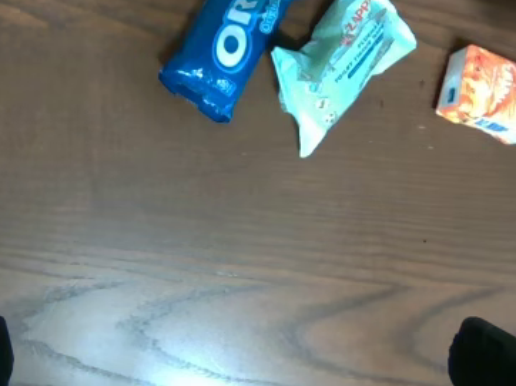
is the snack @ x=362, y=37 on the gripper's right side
Yep.
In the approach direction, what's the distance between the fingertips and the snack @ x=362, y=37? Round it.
Still 25 centimeters.
